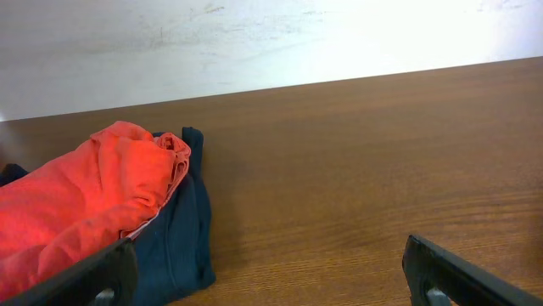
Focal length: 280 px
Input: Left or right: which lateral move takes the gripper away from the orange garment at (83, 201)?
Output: Right.
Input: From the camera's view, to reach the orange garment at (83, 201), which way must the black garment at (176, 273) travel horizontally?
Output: Left.
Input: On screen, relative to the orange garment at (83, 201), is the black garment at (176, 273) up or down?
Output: Down.
